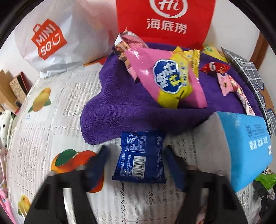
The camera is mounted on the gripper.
- camera to the spot at pixel 153,186 distance pls
Use inches. Reply in plain English.
- Maybe 4.0 inches.
- Report the depth value at the purple towel at 119,101. Use inches. Reply in plain English.
- The purple towel at 119,101 sits about 4.4 inches away.
- Which one is more distant from the lens: the flat blue snack packet at 140,157 or the red candy at 215,66? Reply in plain English.
- The farther one is the red candy.
- For this image, determine the depth of the spot at pixel 149,161. Use inches. Reply in plain English.
- Maybe 4.3 inches.
- What distance is the spot at pixel 57,57 from the camera at in inches? Reply in plain English.
- Roughly 6.4 inches.
- Estimate depth: the spot at pixel 161,62. Use inches. Reply in plain English.
- About 3.9 inches.
- How far into the scene is the spot at pixel 135,93, counting from the camera in inches? Reply in plain English.
- Roughly 5.6 inches from the viewpoint.
- What's the camera depth reading for the spot at pixel 104,128 in inches? Reply in plain English.
- Close to 4.5 inches.
